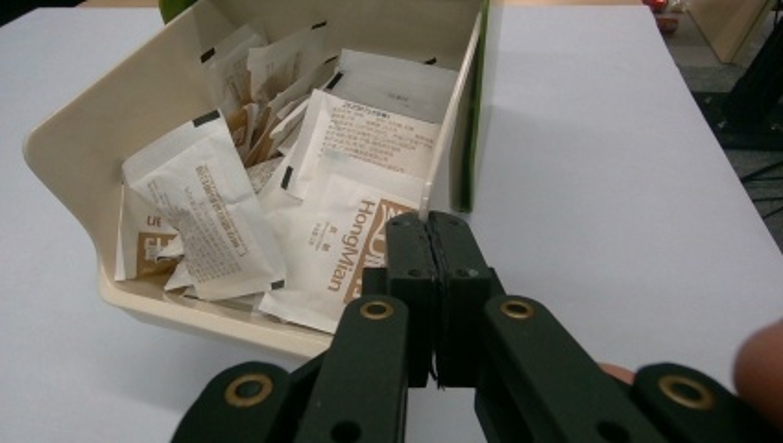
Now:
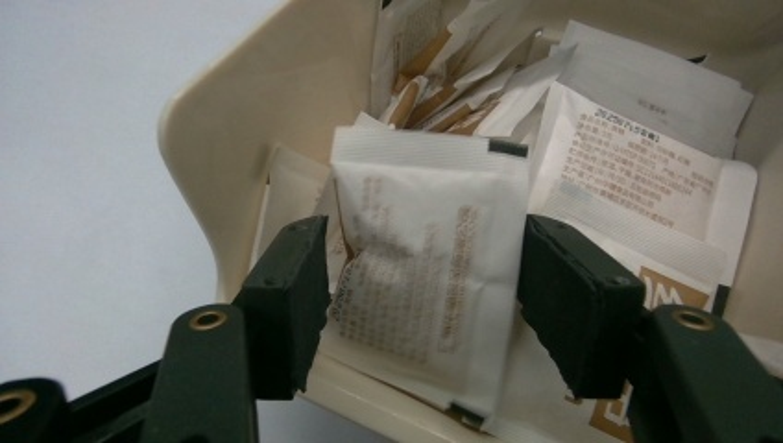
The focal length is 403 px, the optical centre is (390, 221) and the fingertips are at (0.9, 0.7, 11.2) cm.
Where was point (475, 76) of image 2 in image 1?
[281, 96]
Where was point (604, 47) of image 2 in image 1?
[366, 63]
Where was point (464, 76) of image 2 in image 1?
[275, 98]
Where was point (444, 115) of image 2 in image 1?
[267, 127]
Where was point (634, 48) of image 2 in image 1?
[385, 60]
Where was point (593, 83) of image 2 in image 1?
[359, 88]
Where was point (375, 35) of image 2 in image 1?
[207, 81]
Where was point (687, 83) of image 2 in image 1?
[422, 78]
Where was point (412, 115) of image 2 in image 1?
[254, 132]
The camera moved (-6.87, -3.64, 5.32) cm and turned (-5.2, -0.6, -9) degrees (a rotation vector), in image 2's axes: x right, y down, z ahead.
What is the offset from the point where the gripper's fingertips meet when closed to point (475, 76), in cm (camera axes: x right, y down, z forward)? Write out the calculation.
In image 1: (281, 96)
Lens distortion: small
Without the rotation = (281, 96) rotated by (5.2, 0.6, 9) degrees = (306, 39)
Shift in x = 306 − 475 = -169 px
Pixels from centre = 306 − 390 = -84 px
Depth = (focal length × move right − pixels from centre × move ahead) / shift = (403 × (-6.87) − (-84) × 5.32) / (-169) = (-2768.61 − (-446.88)) / (-169) = -2321.73 / (-169) = 13.7 cm
Right of the camera = (x − centre x) × depth / focal length = (475 − 390) × 13.7 / 403 = 2.9 cm
Down from the camera = (y − centre y) × depth / focal length = (76 − 221) × 13.7 / 403 = -4.9 cm
From the fingertips = (right, down, depth) − fingertips = (2.9, -4.9, 13.7) − (0.9, 0.7, 11.2) = (2.0, -5.6, 2.5) cm
Between the fingers? no
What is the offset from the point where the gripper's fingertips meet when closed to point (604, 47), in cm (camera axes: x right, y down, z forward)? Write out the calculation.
In image 1: (366, 63)
Lens distortion: small
Without the rotation = (366, 63) rotated by (5.2, 0.6, 9) degrees = (398, 18)
Shift in x = 398 − 604 = -206 px
Pixels from centre = 398 − 390 = 8 px
Depth = (focal length × move right − pixels from centre × move ahead) / shift = (403 × (-6.87) − 8 × 5.32) / (-206) = (-2768.61 − 42.56) / (-206) = -2811.17 / (-206) = 13.6 cm
Right of the camera = (x − centre x) × depth / focal length = (604 − 390) × 13.6 / 403 = 7.2 cm
Down from the camera = (y − centre y) × depth / focal length = (47 − 221) × 13.6 / 403 = -5.9 cm
From the fingertips = (right, down, depth) − fingertips = (7.2, -5.9, 13.6) − (0.9, 0.7, 11.2) = (6.3, -6.6, 2.4) cm
Between the fingers? no
